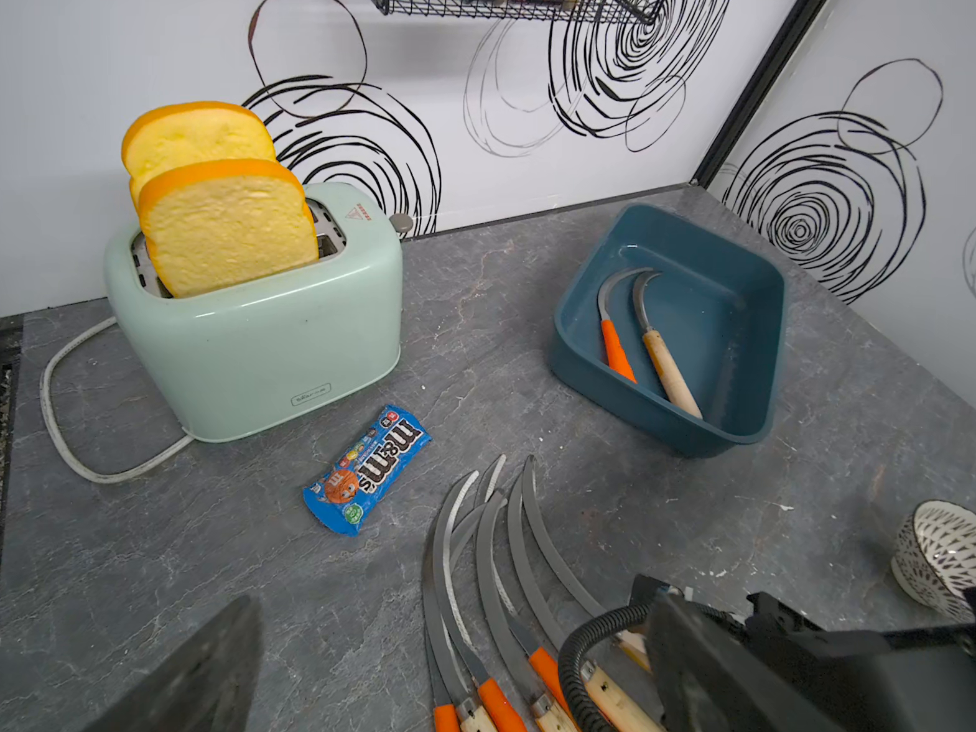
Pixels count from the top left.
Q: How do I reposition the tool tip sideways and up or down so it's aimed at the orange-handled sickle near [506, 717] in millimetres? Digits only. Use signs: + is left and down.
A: (-38, +262)
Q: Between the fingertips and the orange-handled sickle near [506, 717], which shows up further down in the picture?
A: the orange-handled sickle near [506, 717]
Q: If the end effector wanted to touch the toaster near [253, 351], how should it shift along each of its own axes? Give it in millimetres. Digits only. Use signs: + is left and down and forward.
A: (+158, +47, +237)
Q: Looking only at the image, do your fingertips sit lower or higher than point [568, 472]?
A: lower
